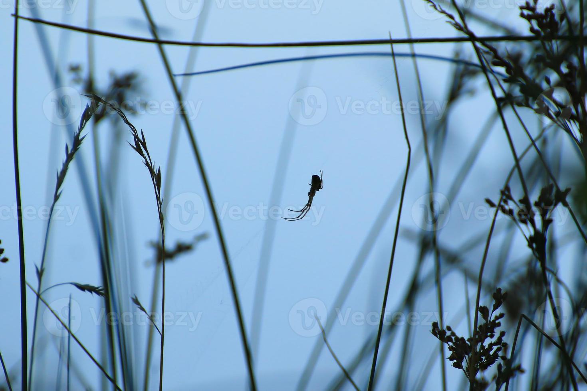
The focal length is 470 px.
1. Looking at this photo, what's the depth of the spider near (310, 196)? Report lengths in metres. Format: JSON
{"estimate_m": 0.170}
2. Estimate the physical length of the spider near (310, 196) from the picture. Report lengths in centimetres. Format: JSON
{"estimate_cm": 2.0}
